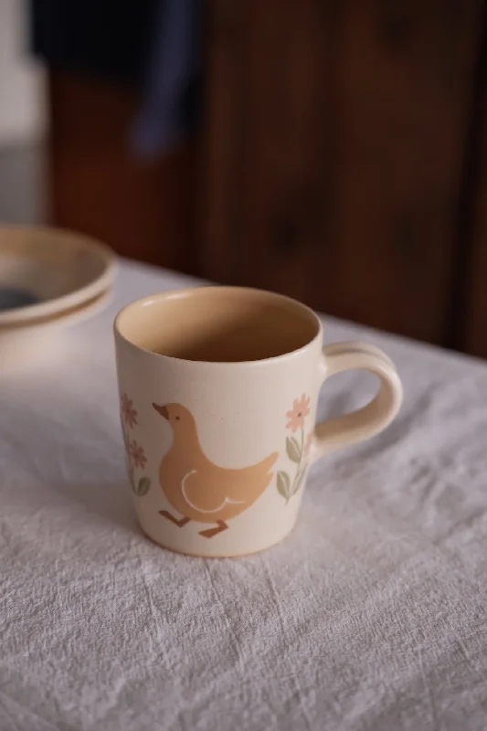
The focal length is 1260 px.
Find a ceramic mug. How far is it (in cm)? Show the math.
Position in the image: (232, 413)
Opposite edges: (177, 550), (276, 295)
Span in the image = √((276 − 177)² + (550 − 295)²) = 274 px
Actual span ≈ 10.7 cm
Distance from the camera = focal length × actual span ÷ span in the image = 1260 × 10.7 ÷ 274 = 49.2 cm
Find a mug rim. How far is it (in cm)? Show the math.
Position in the image: (217, 290)
Opposite edges: (115, 319), (322, 326)
Span in the image = √((322 − 115)² + (326 − 319)²) = 207 px
Actual span ≈ 8.7 cm
Distance from the camera = focal length × actual span ÷ span in the image = 1260 × 8.7 ÷ 207 = 53.0 cm
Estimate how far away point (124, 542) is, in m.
0.509
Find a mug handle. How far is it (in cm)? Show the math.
Position in the image: (368, 412)
Opposite edges: (344, 446), (373, 345)
Span in the image = √((373 − 344)² + (446 − 345)²) = 105 px
Actual span ≈ 4.3 cm
Distance from the camera = focal length × actual span ÷ span in the image = 1260 × 4.3 ÷ 105 = 51.6 cm
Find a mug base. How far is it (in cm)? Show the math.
Position in the image: (217, 555)
Opposite edges: (151, 542), (290, 535)
Span in the image = √((290 − 151)² + (542 − 535)²) = 139 px
Actual span ≈ 5.5 cm
Distance from the camera = focal length × actual span ÷ span in the image = 1260 × 5.5 ÷ 139 = 49.9 cm
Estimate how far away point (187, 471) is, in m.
0.484
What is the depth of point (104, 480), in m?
0.551
